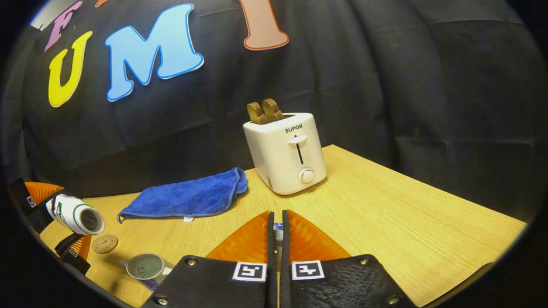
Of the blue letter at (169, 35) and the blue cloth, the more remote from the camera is the blue letter.
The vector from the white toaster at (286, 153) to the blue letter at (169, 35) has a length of 560 millimeters.
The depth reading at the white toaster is 338 millimeters.
